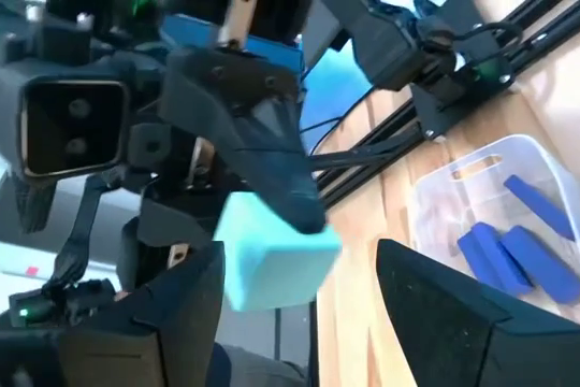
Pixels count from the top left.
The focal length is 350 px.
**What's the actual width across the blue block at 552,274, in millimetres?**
27

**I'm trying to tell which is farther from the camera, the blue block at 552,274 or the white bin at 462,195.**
white bin

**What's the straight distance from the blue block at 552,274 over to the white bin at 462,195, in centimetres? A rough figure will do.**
14

